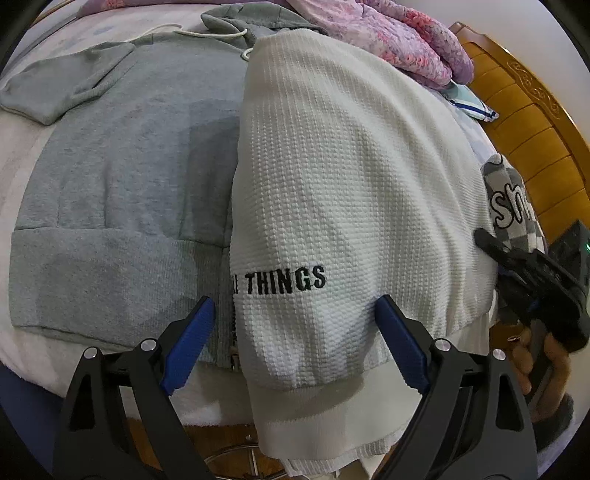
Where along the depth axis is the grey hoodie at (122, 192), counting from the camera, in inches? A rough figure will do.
5 inches
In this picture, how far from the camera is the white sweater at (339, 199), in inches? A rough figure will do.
4 inches
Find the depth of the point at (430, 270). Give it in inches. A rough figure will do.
5 inches
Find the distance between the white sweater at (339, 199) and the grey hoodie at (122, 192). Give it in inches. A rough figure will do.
6 inches
